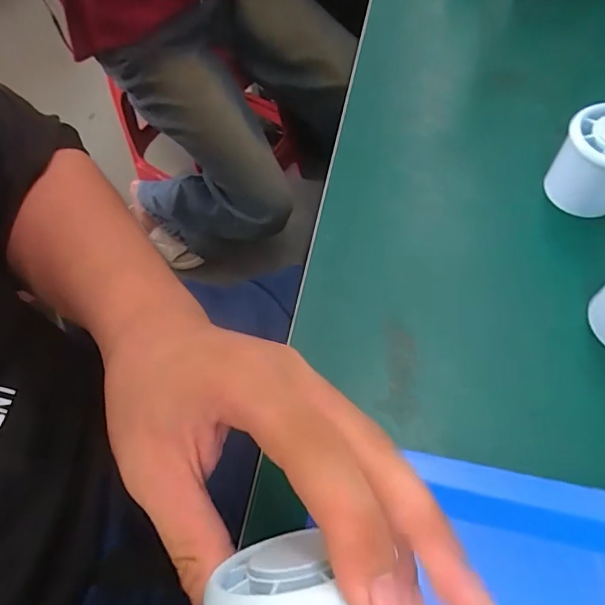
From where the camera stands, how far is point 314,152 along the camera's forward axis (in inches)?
51.87

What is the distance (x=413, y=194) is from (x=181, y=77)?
0.537 meters

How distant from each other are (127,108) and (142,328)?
1.021m

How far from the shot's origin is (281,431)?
14.1 cm

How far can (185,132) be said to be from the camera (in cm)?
79.0

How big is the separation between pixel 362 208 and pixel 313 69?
1.864 feet

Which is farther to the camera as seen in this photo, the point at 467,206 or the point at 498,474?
the point at 467,206

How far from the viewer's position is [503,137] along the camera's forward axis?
375mm

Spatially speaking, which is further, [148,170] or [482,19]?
[148,170]

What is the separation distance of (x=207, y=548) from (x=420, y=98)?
377 mm

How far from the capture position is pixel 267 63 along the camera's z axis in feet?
2.753

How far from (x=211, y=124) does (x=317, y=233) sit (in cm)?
48.7

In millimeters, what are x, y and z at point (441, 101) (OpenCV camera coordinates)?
(116, -170, 401)

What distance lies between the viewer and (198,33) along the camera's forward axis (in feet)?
2.660

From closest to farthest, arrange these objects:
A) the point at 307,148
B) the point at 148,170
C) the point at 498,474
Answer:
the point at 498,474, the point at 148,170, the point at 307,148

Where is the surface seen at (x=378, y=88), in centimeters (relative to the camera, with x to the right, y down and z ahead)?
(6.9, -19.7, 43.5)

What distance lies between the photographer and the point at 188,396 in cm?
17.4

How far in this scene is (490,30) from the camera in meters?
0.451

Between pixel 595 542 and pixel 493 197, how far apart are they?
22.5cm

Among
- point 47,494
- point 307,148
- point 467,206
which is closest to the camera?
point 47,494

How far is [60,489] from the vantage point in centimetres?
29.2

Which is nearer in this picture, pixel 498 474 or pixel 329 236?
pixel 498 474

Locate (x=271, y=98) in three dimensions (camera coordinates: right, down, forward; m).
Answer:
(-0.080, -0.512, 1.176)
